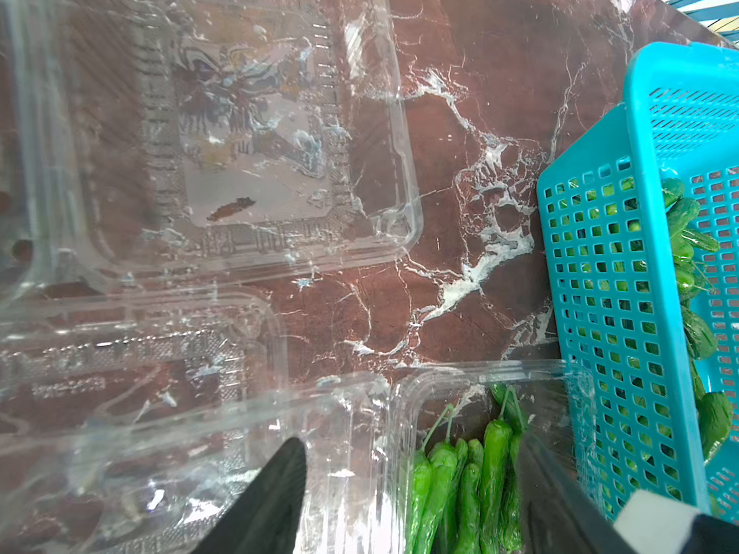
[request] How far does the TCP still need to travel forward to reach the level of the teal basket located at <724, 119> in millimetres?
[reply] About 224 millimetres.
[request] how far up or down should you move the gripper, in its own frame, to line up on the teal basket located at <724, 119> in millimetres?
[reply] Approximately 59 millimetres up.
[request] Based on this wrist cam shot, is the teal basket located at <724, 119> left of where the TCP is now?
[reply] No.
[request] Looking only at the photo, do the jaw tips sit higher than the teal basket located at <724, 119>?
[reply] No.
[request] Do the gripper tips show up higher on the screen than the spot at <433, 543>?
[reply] Yes.
